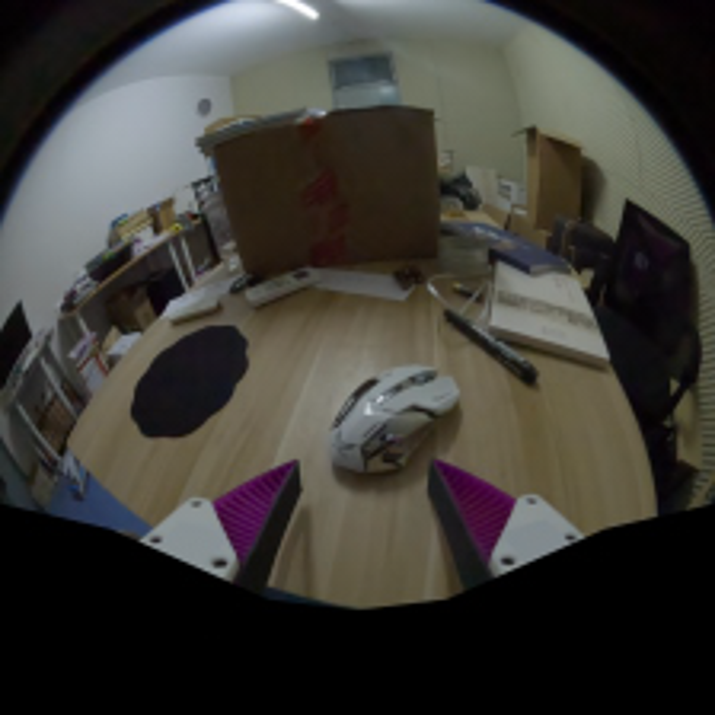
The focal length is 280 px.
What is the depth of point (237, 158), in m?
0.39
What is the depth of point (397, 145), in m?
0.37
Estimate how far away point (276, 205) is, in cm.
45.5
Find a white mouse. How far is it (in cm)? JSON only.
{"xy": [378, 429], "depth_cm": 19.5}
